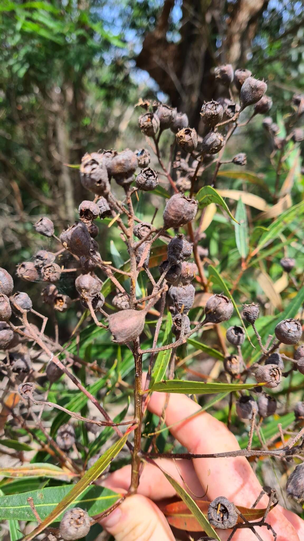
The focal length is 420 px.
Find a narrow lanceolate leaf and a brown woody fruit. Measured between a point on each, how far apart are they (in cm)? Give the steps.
Narrow lanceolate leaf: at (198, 387), depth ≈ 16.0 cm
Brown woody fruit: at (94, 173), depth ≈ 14.3 cm
Offset in the image plane ≈ 8.7 cm
Depth offset = 16.0 - 14.3 = 1.7 cm
Distance = sqrt(offset in the image plane^2 + depth offset^2) = sqrt(8.7^2 + 1.7^2) = 8.9 cm
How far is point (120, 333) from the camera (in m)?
0.140
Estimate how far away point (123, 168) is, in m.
0.153
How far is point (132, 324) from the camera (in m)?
0.141
